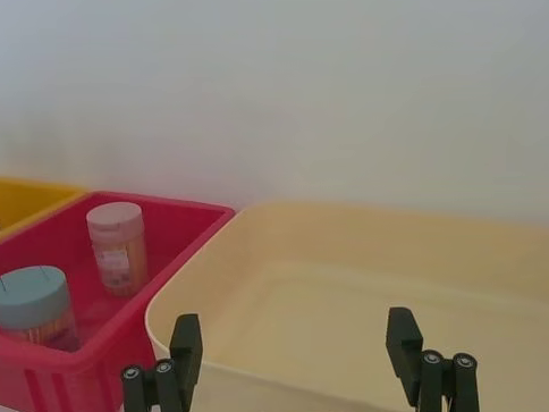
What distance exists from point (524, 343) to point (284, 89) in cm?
31.4

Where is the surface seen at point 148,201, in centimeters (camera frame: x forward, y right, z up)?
(48.7, -13.8, 0.5)

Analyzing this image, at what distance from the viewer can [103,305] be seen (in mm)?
419

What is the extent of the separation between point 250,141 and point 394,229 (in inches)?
6.78

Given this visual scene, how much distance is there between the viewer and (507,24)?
365 millimetres

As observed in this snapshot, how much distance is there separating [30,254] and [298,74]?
30.6cm

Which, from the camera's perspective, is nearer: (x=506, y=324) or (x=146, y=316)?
(x=146, y=316)

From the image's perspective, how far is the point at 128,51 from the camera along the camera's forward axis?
0.47m

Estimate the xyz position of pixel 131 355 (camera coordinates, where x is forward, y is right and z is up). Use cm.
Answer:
(30.7, -10.1, -10.5)

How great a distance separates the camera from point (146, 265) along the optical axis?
44.1 centimetres

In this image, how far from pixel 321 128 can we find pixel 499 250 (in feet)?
0.67

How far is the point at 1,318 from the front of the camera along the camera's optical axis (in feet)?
0.94

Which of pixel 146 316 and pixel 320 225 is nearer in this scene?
pixel 146 316

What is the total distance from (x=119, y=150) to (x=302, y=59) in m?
0.24

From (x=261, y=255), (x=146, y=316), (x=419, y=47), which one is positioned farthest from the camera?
(x=261, y=255)

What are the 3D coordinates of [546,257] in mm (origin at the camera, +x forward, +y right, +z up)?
(402, 249, -47)

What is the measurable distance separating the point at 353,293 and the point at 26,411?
294mm

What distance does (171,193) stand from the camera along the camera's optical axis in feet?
1.70

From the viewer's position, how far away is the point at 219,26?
43.1cm

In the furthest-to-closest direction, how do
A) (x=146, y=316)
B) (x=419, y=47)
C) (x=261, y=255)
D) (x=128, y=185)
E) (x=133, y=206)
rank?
(x=128, y=185)
(x=261, y=255)
(x=133, y=206)
(x=419, y=47)
(x=146, y=316)

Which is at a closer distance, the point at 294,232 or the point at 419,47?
the point at 419,47

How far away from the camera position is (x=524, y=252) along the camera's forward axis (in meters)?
0.41

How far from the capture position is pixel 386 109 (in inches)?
16.46
